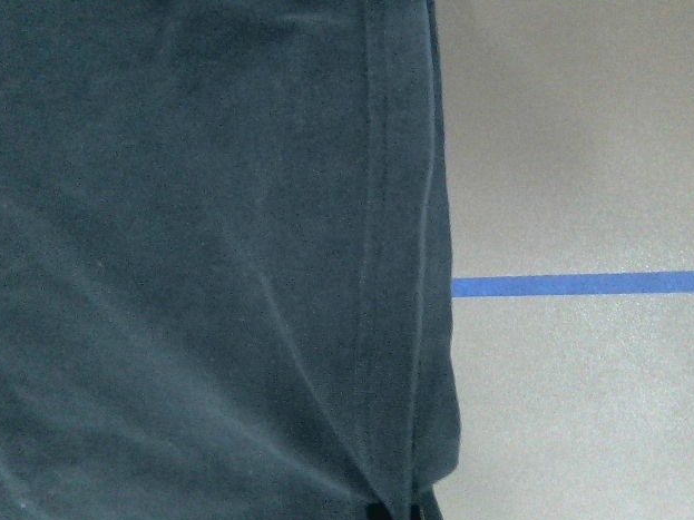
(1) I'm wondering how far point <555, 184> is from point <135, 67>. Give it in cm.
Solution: approx. 17.4 cm
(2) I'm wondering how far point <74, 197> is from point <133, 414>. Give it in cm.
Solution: approx. 9.7 cm
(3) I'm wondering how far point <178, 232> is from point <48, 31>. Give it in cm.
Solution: approx. 9.5 cm
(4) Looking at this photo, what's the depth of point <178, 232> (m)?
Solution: approx. 0.206 m
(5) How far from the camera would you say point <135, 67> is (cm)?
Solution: approx. 20.2 cm
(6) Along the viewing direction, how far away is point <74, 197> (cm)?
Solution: approx. 21.9 cm
